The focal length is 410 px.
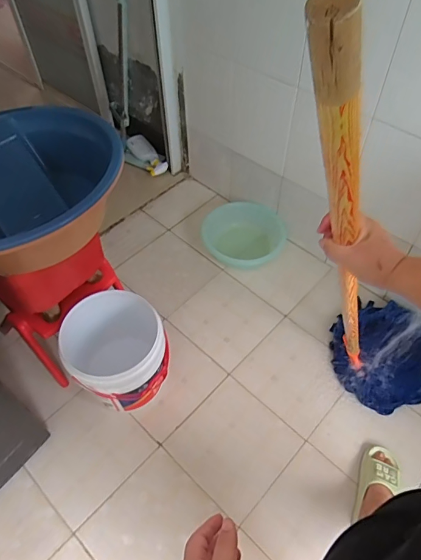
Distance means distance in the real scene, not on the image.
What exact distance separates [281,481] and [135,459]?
1.389 ft

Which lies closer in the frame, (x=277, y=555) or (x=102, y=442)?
(x=277, y=555)

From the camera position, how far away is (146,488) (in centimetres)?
115.0

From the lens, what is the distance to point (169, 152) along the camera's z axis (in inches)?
74.51

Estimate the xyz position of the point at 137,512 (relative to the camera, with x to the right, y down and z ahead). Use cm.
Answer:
(-19.5, 62.5, 110.9)

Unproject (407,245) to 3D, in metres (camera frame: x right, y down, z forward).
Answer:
(0.604, -0.105, 1.267)

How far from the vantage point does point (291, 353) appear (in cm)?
139.3

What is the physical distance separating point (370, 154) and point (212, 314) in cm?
73.1

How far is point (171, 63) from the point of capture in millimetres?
1555

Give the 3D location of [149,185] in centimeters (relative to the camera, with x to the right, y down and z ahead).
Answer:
(-28.3, -44.3, 193.3)

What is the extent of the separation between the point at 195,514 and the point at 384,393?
0.665 m

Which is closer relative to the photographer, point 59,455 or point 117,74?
point 59,455

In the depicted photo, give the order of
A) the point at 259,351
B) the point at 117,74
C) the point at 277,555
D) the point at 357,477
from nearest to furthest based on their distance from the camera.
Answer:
the point at 277,555 < the point at 357,477 < the point at 259,351 < the point at 117,74

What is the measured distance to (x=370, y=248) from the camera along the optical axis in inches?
18.99

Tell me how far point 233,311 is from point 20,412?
2.453ft

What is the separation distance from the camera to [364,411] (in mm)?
1276

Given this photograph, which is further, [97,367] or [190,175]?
[190,175]

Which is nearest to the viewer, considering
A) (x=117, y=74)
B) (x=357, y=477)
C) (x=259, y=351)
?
(x=357, y=477)

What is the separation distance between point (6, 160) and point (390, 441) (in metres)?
1.315

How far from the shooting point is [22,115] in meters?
1.042

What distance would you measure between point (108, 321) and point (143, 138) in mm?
1199

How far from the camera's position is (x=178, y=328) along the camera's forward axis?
144.5 cm

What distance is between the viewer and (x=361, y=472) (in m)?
1.172
